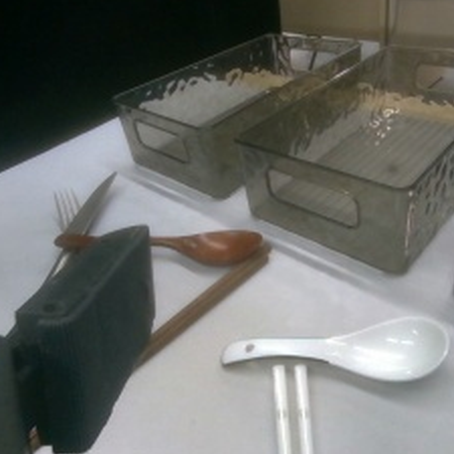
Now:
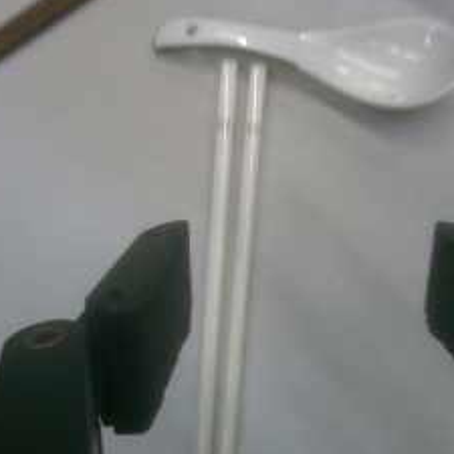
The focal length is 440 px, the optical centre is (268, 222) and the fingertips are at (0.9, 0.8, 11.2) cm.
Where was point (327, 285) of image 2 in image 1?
out of view
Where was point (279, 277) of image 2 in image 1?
out of view
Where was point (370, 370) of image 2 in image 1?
out of view
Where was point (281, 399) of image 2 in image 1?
out of view
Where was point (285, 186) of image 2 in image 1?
out of view
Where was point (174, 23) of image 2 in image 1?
[236, 345]
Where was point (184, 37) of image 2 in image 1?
[244, 353]
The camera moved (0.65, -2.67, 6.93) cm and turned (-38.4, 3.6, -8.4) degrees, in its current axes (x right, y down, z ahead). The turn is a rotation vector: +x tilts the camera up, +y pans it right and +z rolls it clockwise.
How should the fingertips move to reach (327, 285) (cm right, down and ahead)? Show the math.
Match in image 1: out of view, so can't triangulate
Depth by eye ≈ 17.3 cm
Right of the camera = (x − centre x) × depth / focal length = (327 − 268) × 17.3 / 440 = 2.3 cm
Down from the camera = (y − centre y) × depth / focal length = (285 − 222) × 17.3 / 440 = 2.5 cm
Offset = (right, down, depth) − fingertips = (2.3, 2.5, 17.3) − (0.9, 0.8, 11.2) = (1.4, 1.7, 6.1) cm
Between the fingers? no
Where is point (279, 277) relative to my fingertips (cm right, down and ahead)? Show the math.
Match in image 1: out of view, so can't triangulate
Depth by eye ≈ 17.4 cm
Right of the camera = (x − centre x) × depth / focal length = (279 − 268) × 17.4 / 440 = 0.4 cm
Down from the camera = (y − centre y) × depth / focal length = (277 − 222) × 17.4 / 440 = 2.2 cm
Offset = (right, down, depth) − fingertips = (0.4, 2.2, 17.4) − (0.9, 0.8, 11.2) = (-0.5, 1.4, 6.2) cm
Between the fingers? no
